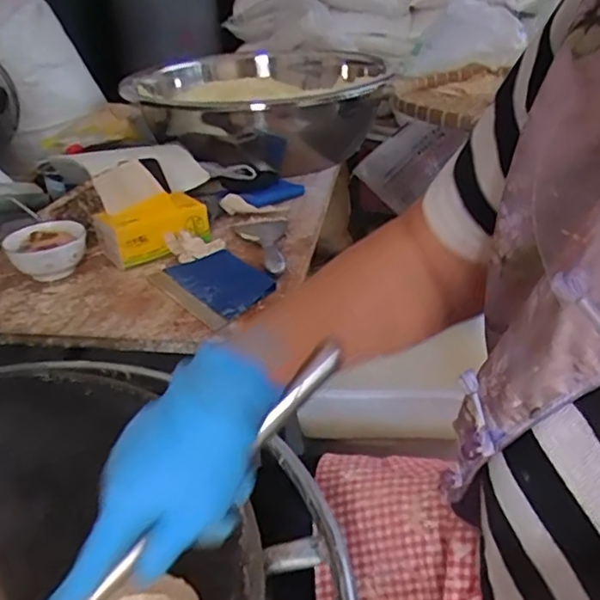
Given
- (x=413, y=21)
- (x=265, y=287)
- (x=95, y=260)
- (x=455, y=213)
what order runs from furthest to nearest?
(x=413, y=21) → (x=95, y=260) → (x=265, y=287) → (x=455, y=213)

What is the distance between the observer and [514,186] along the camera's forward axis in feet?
0.928

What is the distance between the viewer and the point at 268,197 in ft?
3.643

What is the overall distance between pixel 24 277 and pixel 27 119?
0.532 metres

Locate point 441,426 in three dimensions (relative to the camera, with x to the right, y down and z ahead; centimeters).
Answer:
(20.0, 17.9, 84.6)

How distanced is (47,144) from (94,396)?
86.2 centimetres

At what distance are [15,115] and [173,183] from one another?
387mm

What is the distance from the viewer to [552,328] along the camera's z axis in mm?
239

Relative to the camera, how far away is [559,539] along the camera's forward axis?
0.263 metres

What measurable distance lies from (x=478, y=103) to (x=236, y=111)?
79.8cm

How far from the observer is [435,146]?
179.8 centimetres

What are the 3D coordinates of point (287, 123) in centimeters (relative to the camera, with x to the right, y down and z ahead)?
(-2.4, -34.6, 117.1)

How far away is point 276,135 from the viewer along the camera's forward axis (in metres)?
1.176

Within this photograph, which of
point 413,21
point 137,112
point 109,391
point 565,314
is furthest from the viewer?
point 413,21

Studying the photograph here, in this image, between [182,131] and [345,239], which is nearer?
[182,131]

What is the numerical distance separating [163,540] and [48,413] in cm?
33.5

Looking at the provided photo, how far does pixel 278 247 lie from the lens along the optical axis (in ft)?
3.104

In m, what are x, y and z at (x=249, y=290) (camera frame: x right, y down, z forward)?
(-0.069, -0.012, 0.820)

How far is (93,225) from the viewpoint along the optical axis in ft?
3.239

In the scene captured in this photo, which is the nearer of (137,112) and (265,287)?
(265,287)

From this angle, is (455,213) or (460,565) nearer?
(455,213)

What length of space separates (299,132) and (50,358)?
667 millimetres

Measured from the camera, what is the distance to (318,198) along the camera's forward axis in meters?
1.101
